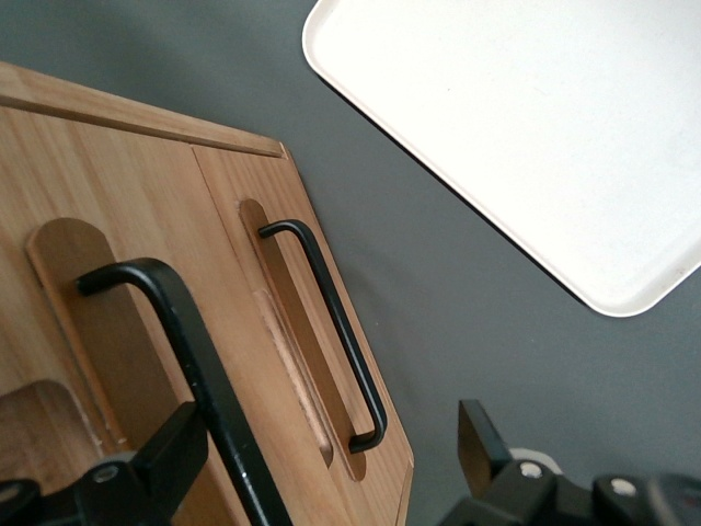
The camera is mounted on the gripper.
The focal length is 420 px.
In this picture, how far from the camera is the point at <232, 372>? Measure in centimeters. Estimated at 20.5 cm.
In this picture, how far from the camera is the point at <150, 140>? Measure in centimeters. Estimated at 21.1 cm.
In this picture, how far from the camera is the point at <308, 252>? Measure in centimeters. Estimated at 28.2 cm.
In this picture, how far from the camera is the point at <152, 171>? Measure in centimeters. Estimated at 20.4 cm.
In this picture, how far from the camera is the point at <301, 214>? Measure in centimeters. Estimated at 37.7 cm.
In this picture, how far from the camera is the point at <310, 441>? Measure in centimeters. Estimated at 24.8 cm.
